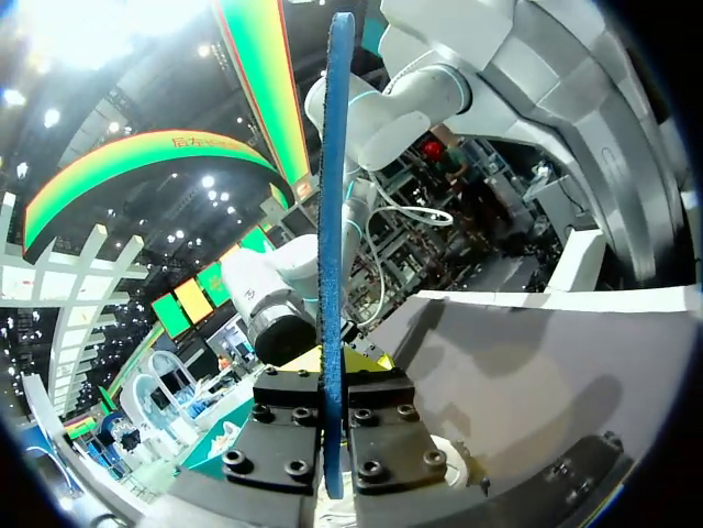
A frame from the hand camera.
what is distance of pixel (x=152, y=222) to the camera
approximately 405.6 cm
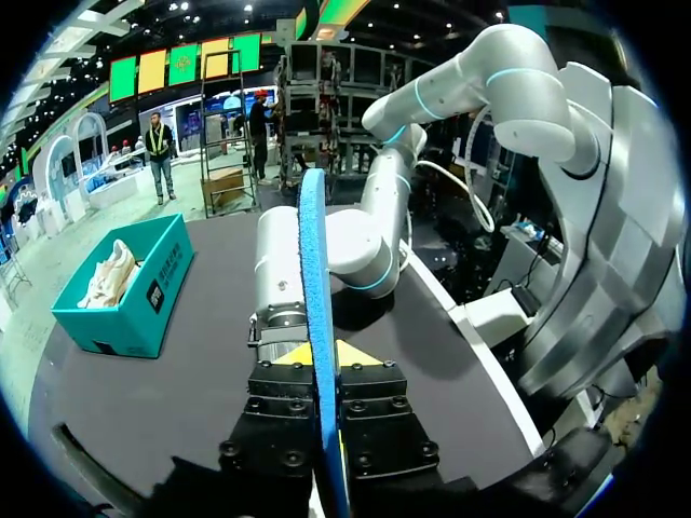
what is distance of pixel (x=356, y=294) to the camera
approximately 50.3 cm
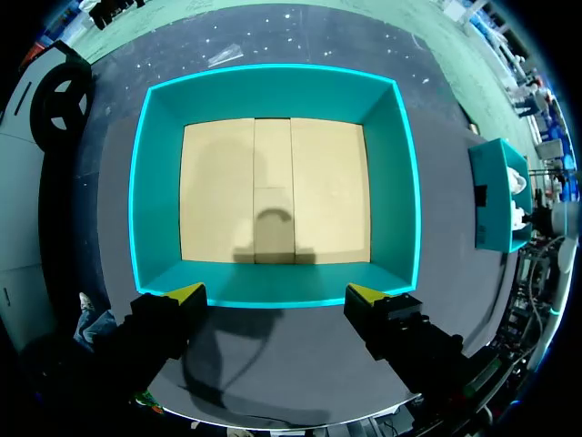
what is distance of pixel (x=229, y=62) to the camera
approximately 32.4 cm
